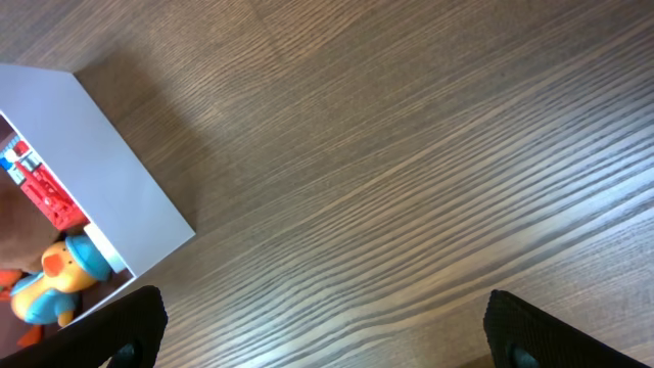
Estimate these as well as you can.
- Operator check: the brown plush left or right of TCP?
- Left.
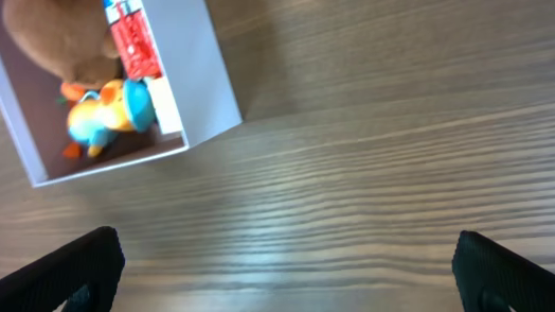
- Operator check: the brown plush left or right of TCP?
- Left.
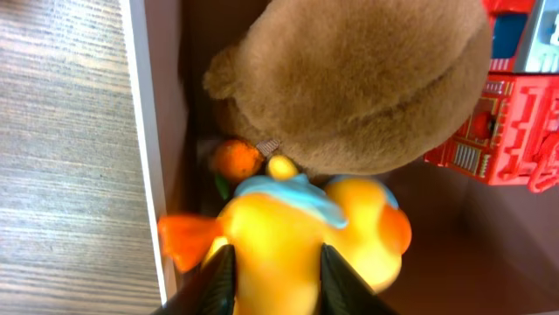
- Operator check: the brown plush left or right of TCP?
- Right.
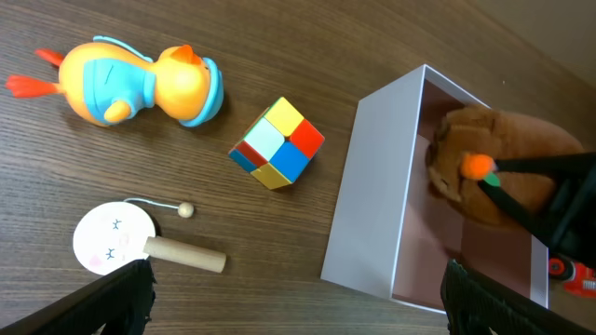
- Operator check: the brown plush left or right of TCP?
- Right.
